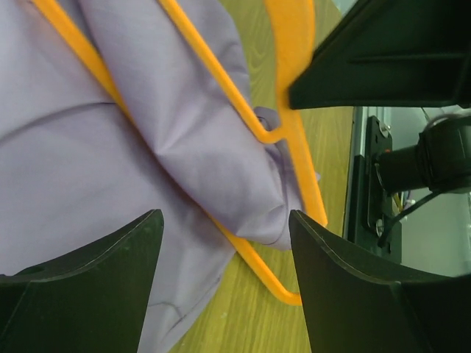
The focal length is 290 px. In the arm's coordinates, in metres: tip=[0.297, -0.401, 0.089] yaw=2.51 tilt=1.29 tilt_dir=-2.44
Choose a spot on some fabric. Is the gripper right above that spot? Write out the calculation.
Fabric: pixel (79, 172)
Spot straight below the gripper: (174, 230)
Error right in the picture ≈ -0.062 m
Error up in the picture ≈ 0.024 m
Picture right, in the arm's axes = (cos(yaw), sin(yaw)) = (cos(2.51), sin(2.51)) = (-0.807, 0.590)
Picture up, in the arm's axes = (-sin(yaw), cos(yaw)) = (-0.590, -0.807)
Move = error right · picture right + error up · picture up = -0.062 · (-0.807, 0.590) + 0.024 · (-0.590, -0.807) = (0.036, -0.056) m
Target = tip + move = (0.297, -0.401) + (0.036, -0.056) = (0.333, -0.457) m
Distance to move = √(0.036² + (-0.056)²) = 0.067 m
Lined up (within 0.02 m)? 0.067 ≥ 0.02, so no
